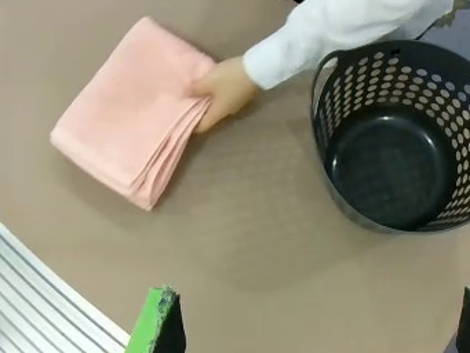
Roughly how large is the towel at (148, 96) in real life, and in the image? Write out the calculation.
Physical span ≈ 25.0 cm
Edges: (96, 178), (185, 41)
Span in the image = √((185 - 96)² + (178 - 41)²) = 163 px
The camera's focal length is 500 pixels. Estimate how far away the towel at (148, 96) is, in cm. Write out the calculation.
Distance from the camera = focal length · physical span / span in the image = 500 · 25.0 / 163 = 76.7 cm
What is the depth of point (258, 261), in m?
0.723
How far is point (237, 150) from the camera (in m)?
0.763
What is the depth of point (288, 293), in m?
0.712
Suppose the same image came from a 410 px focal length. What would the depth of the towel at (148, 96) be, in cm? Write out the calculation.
Distance from the camera = focal length · physical span / span in the image = 410 · 25.0 / 163 = 62.9 cm
